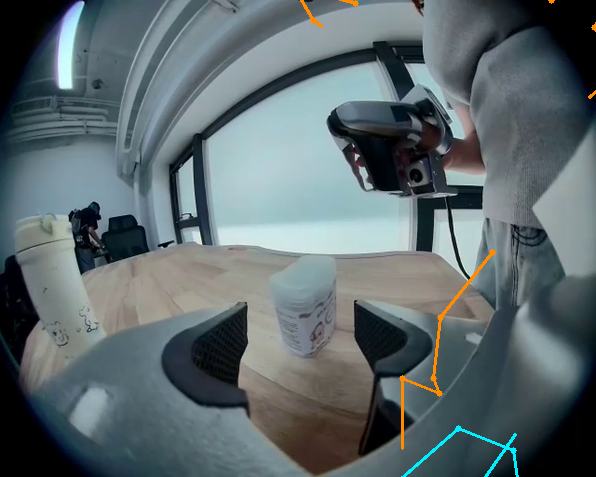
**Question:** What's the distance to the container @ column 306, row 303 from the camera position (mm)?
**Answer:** approximately 94 mm

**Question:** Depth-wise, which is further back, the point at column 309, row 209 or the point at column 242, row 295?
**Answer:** the point at column 309, row 209

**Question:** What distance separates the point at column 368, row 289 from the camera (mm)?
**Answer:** approximately 210 mm

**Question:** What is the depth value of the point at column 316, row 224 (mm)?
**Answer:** approximately 812 mm

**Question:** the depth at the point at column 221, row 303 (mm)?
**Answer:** approximately 205 mm

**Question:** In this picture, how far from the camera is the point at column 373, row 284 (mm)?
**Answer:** approximately 223 mm

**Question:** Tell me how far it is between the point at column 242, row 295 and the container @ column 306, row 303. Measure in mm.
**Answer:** approximately 181 mm

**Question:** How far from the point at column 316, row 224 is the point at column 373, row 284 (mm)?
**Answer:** approximately 609 mm

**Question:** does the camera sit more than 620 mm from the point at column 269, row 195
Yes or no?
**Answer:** yes

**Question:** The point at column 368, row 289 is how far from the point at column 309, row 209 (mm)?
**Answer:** approximately 652 mm

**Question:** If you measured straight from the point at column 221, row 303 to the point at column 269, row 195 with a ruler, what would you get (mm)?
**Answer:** approximately 807 mm

